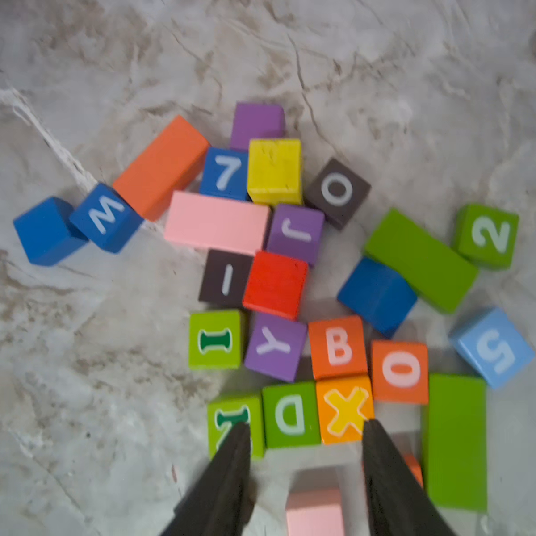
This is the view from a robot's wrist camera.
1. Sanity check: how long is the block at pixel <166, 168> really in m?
0.059 m
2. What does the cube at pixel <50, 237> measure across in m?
0.032 m
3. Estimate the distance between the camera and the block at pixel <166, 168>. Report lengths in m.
0.186 m
